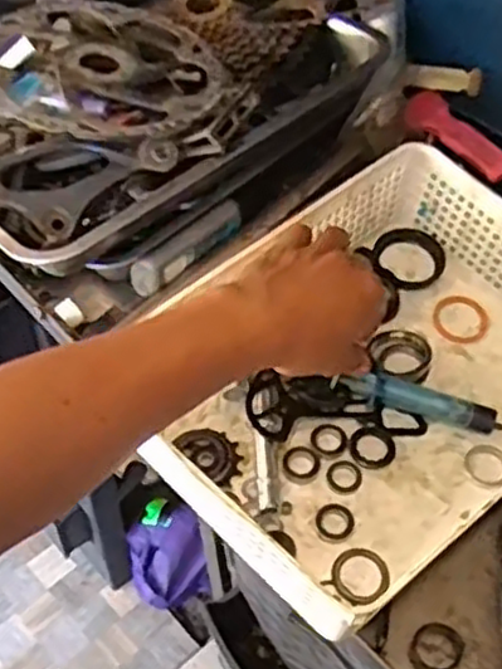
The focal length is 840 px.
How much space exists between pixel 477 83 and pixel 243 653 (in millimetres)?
605

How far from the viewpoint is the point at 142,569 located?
4.088ft

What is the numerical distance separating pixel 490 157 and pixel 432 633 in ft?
1.46

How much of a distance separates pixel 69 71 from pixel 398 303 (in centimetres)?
31.9

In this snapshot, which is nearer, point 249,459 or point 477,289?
point 249,459

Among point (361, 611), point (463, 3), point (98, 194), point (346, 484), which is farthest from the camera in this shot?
point (463, 3)

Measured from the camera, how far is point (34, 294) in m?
0.76

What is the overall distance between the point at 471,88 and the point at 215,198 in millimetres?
251

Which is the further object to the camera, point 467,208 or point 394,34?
point 394,34

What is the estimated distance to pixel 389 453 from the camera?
1.978ft

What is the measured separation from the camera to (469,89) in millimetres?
781

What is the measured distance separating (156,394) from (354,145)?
0.44 metres

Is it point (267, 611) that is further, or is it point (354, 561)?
point (267, 611)

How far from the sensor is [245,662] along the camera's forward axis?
0.86 m

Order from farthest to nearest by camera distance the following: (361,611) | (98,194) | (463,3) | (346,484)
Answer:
(463,3)
(98,194)
(346,484)
(361,611)

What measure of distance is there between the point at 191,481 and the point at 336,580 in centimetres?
12.8

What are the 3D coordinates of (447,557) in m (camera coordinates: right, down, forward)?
(0.144, 0.163, 0.596)

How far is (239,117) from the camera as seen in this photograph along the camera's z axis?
0.70 metres

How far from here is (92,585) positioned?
1.44 metres

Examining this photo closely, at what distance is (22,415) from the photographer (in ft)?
1.28

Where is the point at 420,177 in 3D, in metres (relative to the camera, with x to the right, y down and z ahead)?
(0.137, -0.124, 0.690)

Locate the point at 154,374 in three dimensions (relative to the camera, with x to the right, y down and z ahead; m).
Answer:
(-0.049, 0.021, 0.434)

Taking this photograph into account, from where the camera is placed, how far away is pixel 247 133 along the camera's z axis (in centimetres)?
69.7
